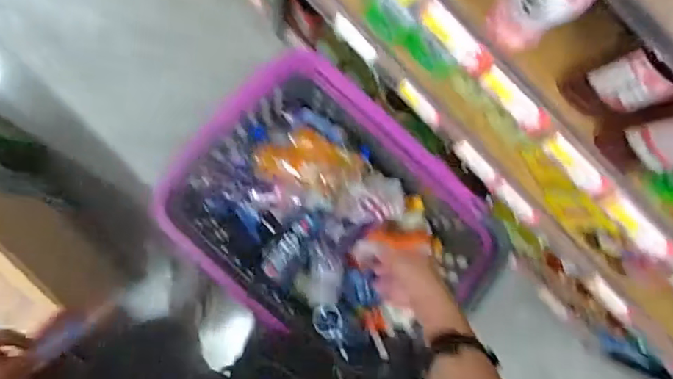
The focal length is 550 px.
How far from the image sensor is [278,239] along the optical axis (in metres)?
1.11

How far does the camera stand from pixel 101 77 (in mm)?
1634

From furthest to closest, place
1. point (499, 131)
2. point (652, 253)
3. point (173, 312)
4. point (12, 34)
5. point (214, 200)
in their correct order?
point (12, 34), point (173, 312), point (214, 200), point (499, 131), point (652, 253)

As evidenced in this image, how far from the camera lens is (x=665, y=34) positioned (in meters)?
0.43

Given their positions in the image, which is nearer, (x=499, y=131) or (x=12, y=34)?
(x=499, y=131)

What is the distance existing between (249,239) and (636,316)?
756 mm

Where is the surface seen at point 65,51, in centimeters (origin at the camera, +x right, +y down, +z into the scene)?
(-79.6, -40.6, 162.6)

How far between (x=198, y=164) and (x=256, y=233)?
177 millimetres

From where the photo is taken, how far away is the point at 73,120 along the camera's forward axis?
165.4 centimetres

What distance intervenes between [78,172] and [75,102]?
0.983 feet

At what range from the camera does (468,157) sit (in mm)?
1055

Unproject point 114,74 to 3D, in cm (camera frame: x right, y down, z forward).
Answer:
(-65.0, -33.7, 162.8)

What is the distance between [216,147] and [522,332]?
120.3cm

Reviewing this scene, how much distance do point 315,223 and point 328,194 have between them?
0.214 ft

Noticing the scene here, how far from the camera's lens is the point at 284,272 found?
43.85 inches

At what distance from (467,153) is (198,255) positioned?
54.9 cm

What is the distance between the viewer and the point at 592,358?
1564mm

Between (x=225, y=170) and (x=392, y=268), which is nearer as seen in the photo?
(x=392, y=268)

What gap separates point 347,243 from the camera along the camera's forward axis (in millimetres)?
1124

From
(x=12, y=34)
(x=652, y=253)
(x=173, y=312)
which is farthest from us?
(x=12, y=34)

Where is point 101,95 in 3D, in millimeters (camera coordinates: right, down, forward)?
(-699, -280, 1647)

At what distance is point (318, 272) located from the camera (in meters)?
1.12
